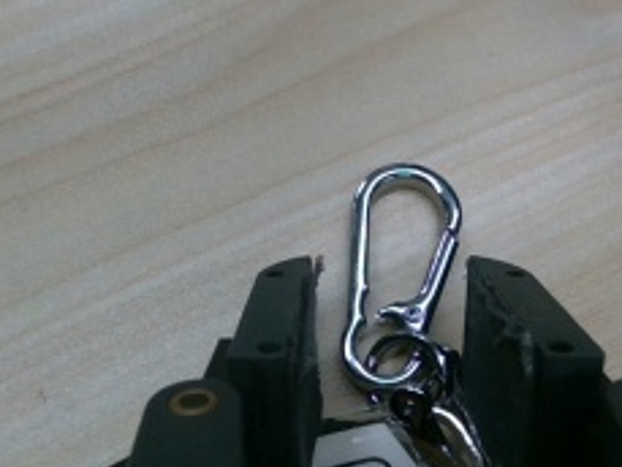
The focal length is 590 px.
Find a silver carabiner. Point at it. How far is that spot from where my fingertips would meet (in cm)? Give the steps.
Where the fingertips would meet: at (395, 302), depth ≈ 11.4 cm
Silver carabiner: at (406, 313), depth ≈ 11.2 cm
Ahead = object depth - fingertip depth = 11.2 - 11.4 = -0.2 cm
Right of the fingertips ≈ 0.2 cm
Down from the fingertips ≈ 0.2 cm
Straight-line distance = sqrt(ahead^2 + right^2 + down^2) = sqrt((-0.2)^2 + 0.2^2 + 0.2^2) = 0.3 cm
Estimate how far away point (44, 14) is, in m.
0.134
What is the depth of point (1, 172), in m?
0.123
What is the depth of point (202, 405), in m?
0.068
